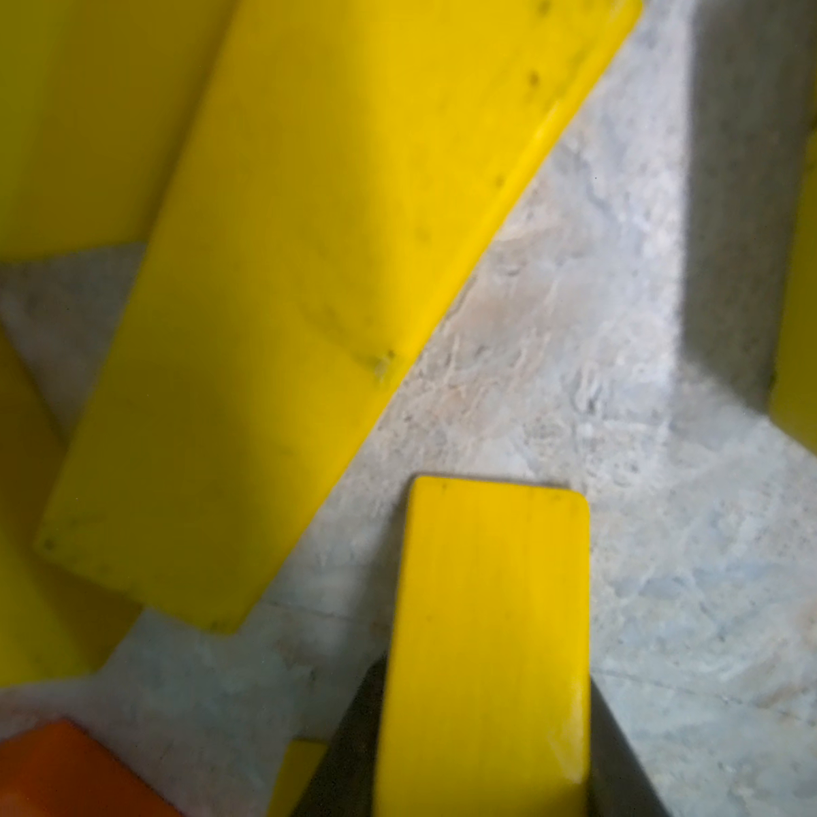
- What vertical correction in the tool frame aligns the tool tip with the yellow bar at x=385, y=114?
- Up by 0.092 m
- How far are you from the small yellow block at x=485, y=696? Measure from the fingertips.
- ~0.032 m
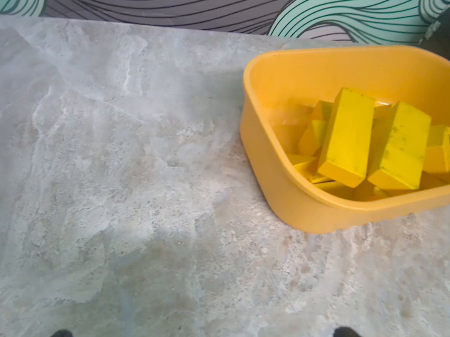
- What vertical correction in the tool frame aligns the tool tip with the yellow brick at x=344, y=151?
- Up by 0.026 m
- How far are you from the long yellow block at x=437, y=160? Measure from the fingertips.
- ~0.246 m
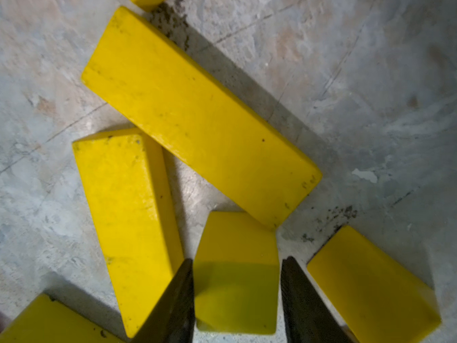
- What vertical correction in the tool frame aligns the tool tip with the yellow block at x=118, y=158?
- Up by 0.044 m
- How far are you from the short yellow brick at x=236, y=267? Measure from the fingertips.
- ~0.020 m
